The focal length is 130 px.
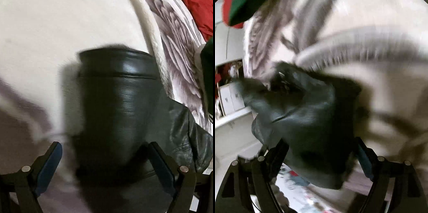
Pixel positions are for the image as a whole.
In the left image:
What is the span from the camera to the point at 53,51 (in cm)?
12.2

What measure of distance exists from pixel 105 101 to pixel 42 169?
0.075 m

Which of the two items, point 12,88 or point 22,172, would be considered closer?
point 22,172

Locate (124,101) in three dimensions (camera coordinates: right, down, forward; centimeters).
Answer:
(1.6, -0.4, 11.1)

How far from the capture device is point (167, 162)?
0.250 feet

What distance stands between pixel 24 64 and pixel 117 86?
0.328 ft

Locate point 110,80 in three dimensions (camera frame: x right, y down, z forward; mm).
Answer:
(4, -23, 111)

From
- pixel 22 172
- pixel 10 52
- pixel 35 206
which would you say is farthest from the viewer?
pixel 10 52

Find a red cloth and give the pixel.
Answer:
(204, 1)

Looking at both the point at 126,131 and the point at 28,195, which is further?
the point at 126,131

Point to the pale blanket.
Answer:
(31, 40)

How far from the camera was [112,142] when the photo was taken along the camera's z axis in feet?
0.359

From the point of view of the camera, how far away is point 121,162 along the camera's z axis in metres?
0.110

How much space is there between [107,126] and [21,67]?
10.6cm

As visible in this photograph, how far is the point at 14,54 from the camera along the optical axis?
102mm

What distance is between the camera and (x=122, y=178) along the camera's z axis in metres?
0.111

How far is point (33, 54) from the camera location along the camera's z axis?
11.3cm

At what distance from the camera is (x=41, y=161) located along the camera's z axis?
7.3cm

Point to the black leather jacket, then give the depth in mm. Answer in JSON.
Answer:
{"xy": [124, 117], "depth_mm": 111}
